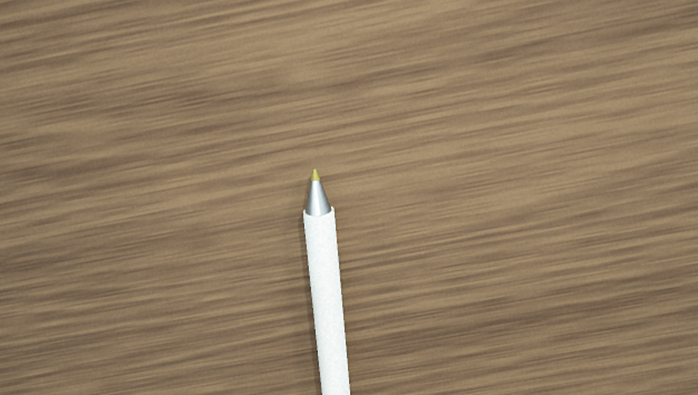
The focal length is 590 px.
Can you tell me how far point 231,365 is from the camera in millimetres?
205

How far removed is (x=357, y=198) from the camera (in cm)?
18.3

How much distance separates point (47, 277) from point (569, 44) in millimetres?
177

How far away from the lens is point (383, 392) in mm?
208

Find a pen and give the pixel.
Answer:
[328, 311]

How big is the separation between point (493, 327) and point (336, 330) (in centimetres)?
5.3

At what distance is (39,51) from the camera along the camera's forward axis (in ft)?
0.556

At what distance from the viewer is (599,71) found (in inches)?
6.60

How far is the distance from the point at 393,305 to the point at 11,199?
0.408 feet

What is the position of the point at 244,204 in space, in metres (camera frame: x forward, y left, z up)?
(0.184, 0.032, -0.002)

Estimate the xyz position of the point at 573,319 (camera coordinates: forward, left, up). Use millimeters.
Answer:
(196, -75, -41)

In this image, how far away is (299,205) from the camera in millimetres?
184

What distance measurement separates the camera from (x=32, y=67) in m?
0.171

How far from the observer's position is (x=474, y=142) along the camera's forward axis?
17.6 cm

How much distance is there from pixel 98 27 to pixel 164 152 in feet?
0.130
